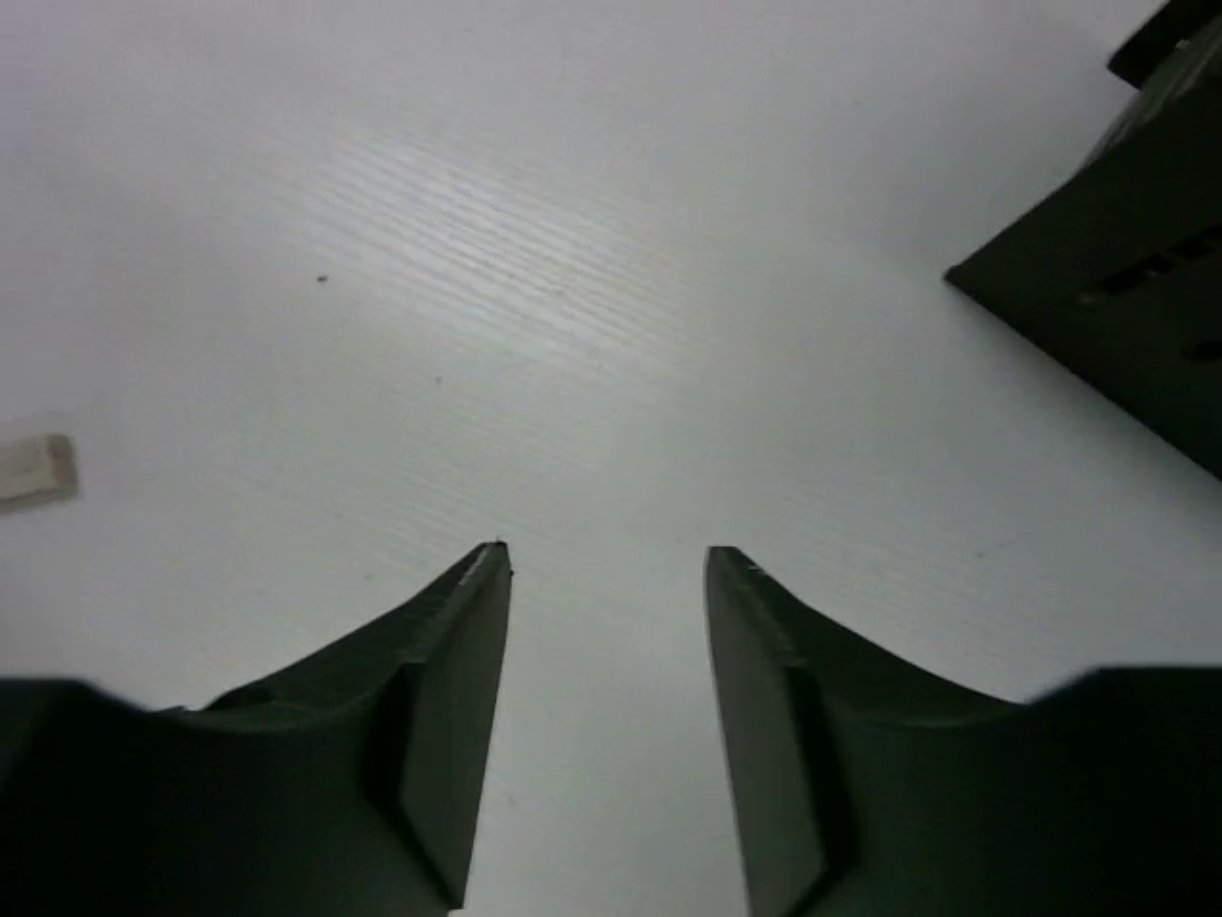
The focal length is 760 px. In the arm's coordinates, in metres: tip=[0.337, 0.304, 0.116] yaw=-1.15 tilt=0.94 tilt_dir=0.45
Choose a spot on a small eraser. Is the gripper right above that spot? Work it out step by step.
Small eraser: at (41, 463)
Where the gripper would land: (621, 542)
Error right in the picture ≈ -0.207 m
Error up in the picture ≈ 0.028 m
Picture right, in the arm's axes = (cos(yaw), sin(yaw)) = (cos(-1.15), sin(-1.15)) = (0.408, -0.913)
Picture up, in the arm's axes = (-sin(yaw), cos(yaw)) = (0.913, 0.408)
Move = error right × picture right + error up × picture up = -0.207 × (0.408, -0.913) + 0.028 × (0.913, 0.408) = (-0.059, 0.200) m
Goal = tip + move = (0.337, 0.304) + (-0.059, 0.200) = (0.278, 0.504) m
Distance to move = √((-0.059)² + 0.200²) = 0.209 m
Lined up (within 0.02 m)? 0.209 ≥ 0.02, so no
